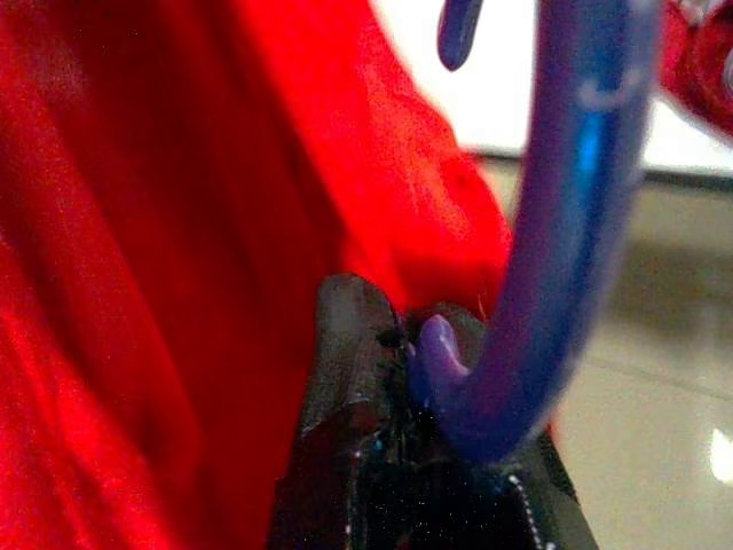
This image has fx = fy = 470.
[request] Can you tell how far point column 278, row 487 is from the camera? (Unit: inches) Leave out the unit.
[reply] 2.3
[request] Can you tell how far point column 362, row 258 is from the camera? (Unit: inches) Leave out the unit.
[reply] 4.4
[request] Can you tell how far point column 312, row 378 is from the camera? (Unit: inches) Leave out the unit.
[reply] 2.6
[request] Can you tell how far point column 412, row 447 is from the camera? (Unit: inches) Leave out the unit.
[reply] 2.4
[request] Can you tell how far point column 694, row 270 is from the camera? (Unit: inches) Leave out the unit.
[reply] 32.6
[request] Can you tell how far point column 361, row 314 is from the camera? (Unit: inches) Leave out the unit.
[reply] 3.0
